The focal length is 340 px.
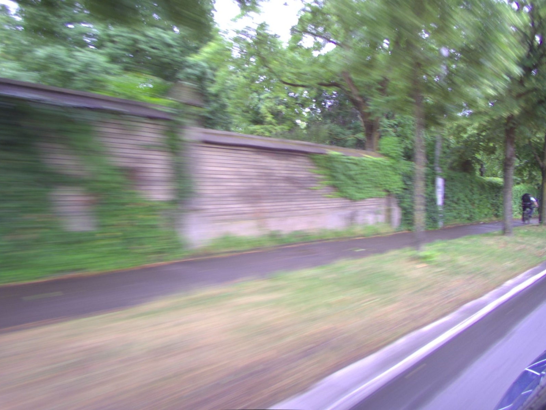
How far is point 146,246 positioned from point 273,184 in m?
3.56

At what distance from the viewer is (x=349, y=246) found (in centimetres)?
846

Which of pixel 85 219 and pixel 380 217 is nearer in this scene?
pixel 85 219

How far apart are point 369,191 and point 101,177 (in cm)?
836

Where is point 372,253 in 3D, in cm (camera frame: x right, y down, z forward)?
(215, 102, 743)

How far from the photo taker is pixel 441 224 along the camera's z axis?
1420cm

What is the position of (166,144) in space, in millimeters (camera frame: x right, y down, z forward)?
(-1998, -1098, 6298)

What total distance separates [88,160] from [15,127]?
105 centimetres

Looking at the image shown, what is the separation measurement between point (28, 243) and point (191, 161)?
2905mm

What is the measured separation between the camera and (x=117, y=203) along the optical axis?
18.1 feet

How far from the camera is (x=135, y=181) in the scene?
5871mm

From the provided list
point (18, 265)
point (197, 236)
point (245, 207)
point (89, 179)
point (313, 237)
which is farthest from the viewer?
point (313, 237)

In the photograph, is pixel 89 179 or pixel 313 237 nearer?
pixel 89 179

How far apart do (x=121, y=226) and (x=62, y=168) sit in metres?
1.23

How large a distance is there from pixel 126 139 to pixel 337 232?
20.6ft

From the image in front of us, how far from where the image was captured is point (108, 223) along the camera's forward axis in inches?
213

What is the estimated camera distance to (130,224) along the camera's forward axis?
5702 mm

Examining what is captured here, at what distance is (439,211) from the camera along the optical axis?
13941mm

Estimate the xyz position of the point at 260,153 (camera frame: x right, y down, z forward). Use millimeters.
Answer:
(-302, -1168, 7959)

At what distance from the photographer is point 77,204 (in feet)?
17.5

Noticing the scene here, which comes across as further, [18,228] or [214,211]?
[214,211]

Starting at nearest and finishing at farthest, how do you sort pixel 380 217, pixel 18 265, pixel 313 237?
pixel 18 265
pixel 313 237
pixel 380 217

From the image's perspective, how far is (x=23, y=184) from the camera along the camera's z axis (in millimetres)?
4707
